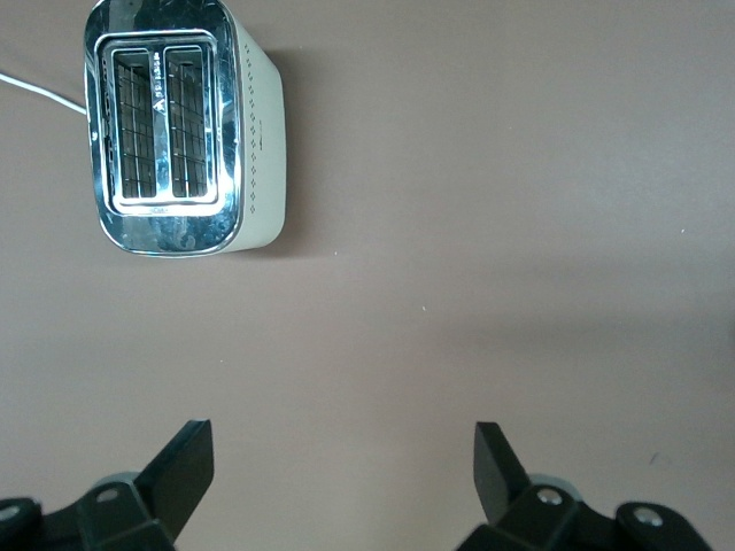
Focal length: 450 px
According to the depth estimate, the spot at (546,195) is 22.6 inches from the camera.
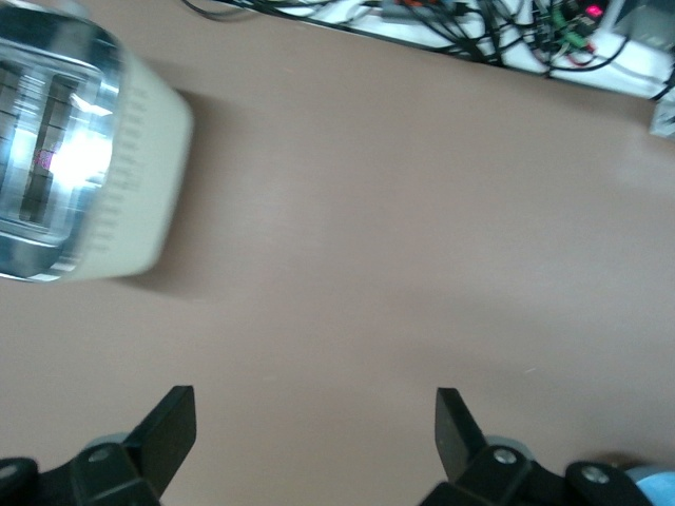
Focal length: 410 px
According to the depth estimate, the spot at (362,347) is 21.2 inches from the camera.
